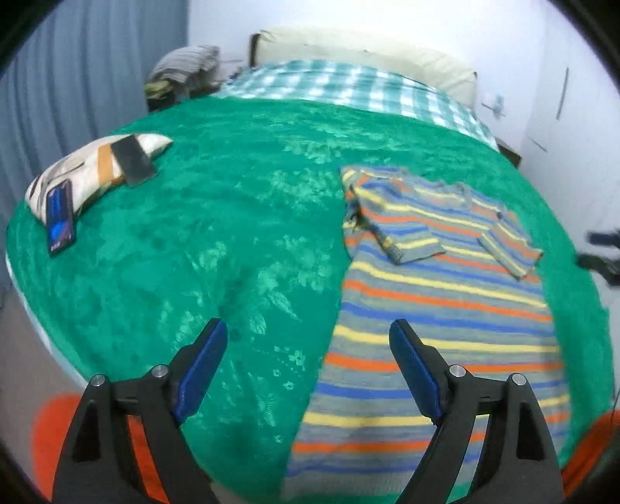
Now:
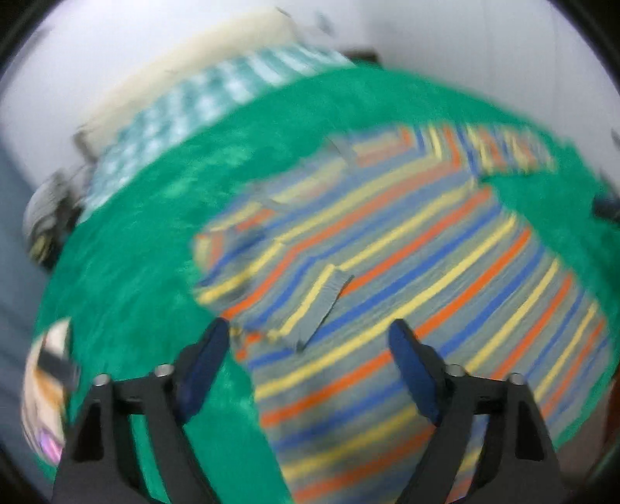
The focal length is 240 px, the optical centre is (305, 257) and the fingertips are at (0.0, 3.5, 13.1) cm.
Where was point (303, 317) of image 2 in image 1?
[407, 249]
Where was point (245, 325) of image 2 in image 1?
[371, 225]
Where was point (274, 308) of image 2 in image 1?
[391, 232]
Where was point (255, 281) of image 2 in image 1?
[385, 213]
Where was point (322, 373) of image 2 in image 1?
[404, 284]
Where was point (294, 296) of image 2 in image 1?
[407, 236]
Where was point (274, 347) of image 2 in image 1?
[382, 250]
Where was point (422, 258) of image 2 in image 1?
[487, 275]
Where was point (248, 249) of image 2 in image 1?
[386, 195]
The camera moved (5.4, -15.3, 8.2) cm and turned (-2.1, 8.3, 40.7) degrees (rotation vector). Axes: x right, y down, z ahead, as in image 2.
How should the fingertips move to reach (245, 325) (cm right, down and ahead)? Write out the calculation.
In image 1: (371, 225)
Lens distortion: small
Corrected for the turn = (371, 225) rotated by (2.1, -8.3, -40.7) degrees = (299, 194)
Disparity in y = 194 - 325 = -131 px
Pixels from centre = 194 - 257 = -63 px
Depth = (focal length · move down - pixels from centre · move ahead) / disparity = (240 · (-15.3) - (-63) · 8.2) / (-131) = (-3672 - (-516.6)) / (-131) = -3155.4 / (-131) = 24.1 cm
Right of the camera ≈ -6.2 cm
Down from the camera ≈ 7.1 cm
Offset = (right, down, depth) - fingertips = (-6.2, 7.1, 24.1) - (0.0, 3.5, 13.1) = (-6.2, 3.6, 11.0) cm
Between the fingers? no
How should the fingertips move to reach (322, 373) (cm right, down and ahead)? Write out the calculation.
In image 1: (404, 284)
Lens distortion: too large to triangulate
Estimated depth ≈ 19.9 cm
Right of the camera ≈ 1.6 cm
Down from the camera ≈ 10.5 cm
Offset = (right, down, depth) - fingertips = (1.6, 10.5, 19.9) - (0.0, 3.5, 13.1) = (1.6, 7.0, 6.8) cm
Between the fingers? no
